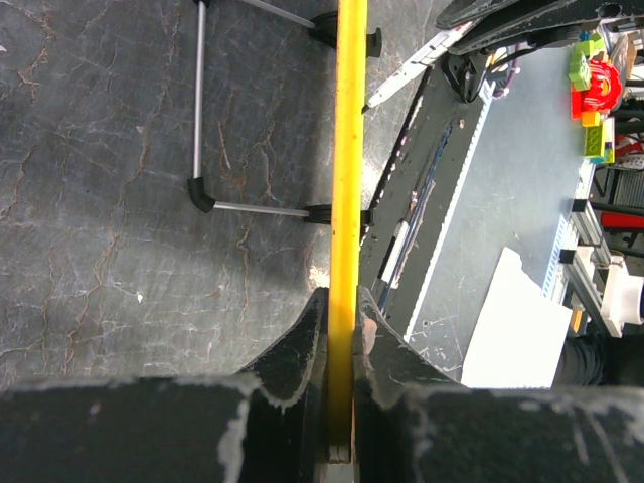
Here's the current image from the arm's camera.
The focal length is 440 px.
how much farther point column 212, row 284 is than point column 93, row 95	6.0 centimetres
how much farther point column 368, row 232 is than point column 315, row 147	5.7 centimetres
how much farther point column 329, row 105 is than point column 154, row 274	9.4 centimetres
camera-to-point column 126, row 186 distance	27.4 centimetres
point column 126, row 186 ↔ point column 368, row 232 distance	23.1 centimetres
Distance (point column 329, row 105, point column 154, row 274)	20.5 centimetres
